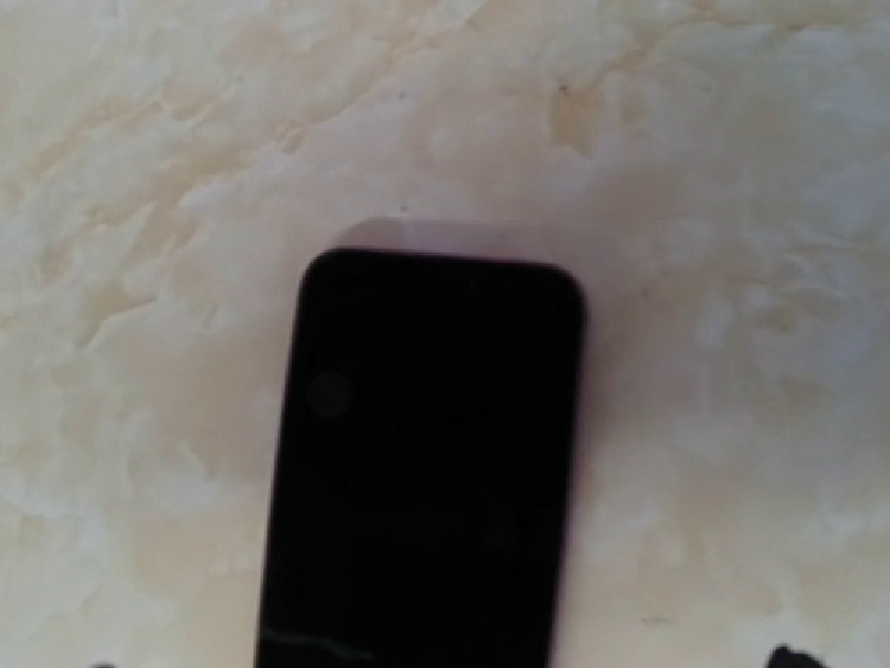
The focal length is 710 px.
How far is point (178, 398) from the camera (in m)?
0.182
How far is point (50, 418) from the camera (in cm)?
18.5
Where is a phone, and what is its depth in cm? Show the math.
Position in the image: (422, 487)
Opposite edges: (278, 454), (566, 482)
Size in the image = √((566 − 278)² + (482 − 454)²) = 289 px
Physical size ≈ 6.9 cm
Depth = focal length × physical size / size in the image = 710 × 6.9 / 289 = 17.0 cm
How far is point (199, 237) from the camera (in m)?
0.190
